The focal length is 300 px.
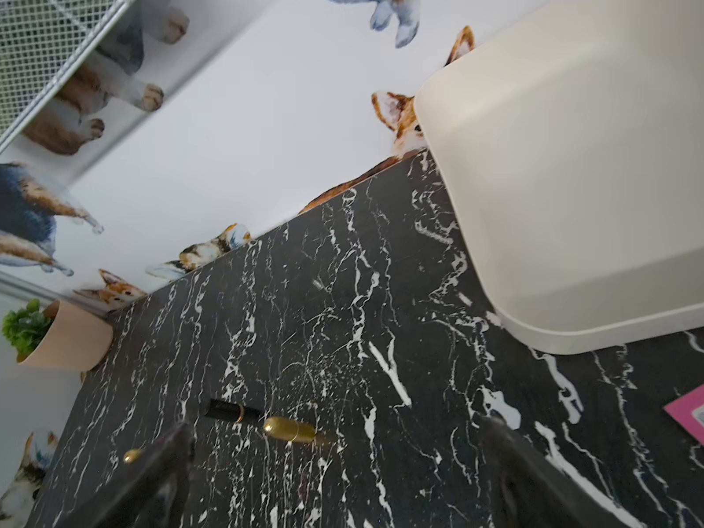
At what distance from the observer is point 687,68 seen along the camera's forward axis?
0.308m

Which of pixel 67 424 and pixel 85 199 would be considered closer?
pixel 85 199

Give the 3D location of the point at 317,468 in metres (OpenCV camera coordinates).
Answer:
(-0.038, 0.208, 0.319)

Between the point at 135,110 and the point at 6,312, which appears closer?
the point at 135,110

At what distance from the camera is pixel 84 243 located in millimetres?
601

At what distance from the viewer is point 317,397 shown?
1.180ft

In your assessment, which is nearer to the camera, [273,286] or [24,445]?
[273,286]

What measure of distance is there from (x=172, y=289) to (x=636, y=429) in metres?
0.757

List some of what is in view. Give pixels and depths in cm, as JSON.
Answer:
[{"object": "gold lipstick", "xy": [288, 429], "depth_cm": 30.0}]

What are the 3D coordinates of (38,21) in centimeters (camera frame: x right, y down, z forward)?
(-26.2, -18.9, 23.7)

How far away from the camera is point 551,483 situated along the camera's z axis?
0.068 metres

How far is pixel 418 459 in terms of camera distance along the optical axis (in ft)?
0.913

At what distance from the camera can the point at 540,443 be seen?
0.798ft

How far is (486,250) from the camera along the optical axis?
333 mm

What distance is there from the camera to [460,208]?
0.969ft

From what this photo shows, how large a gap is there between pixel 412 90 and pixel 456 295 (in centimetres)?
28.5

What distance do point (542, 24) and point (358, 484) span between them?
497mm

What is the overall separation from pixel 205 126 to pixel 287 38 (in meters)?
0.175
